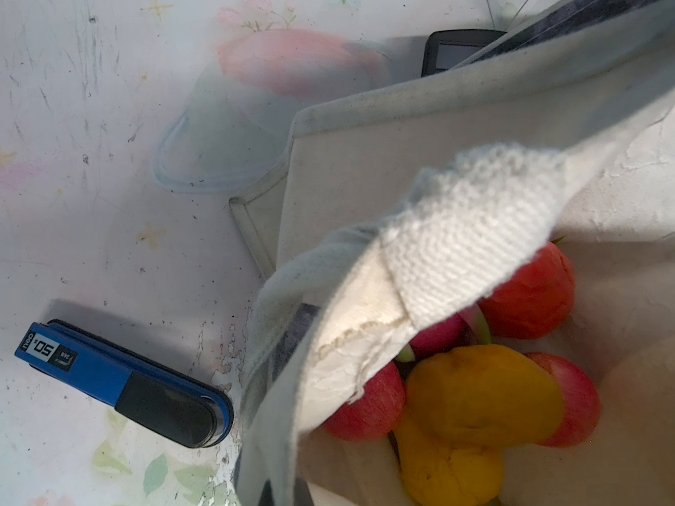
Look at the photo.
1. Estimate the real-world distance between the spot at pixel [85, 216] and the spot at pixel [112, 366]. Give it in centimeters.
Approximately 13.6 cm
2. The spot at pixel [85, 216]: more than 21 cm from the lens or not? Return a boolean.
True
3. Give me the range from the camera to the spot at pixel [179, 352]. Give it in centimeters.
Approximately 25.1 cm
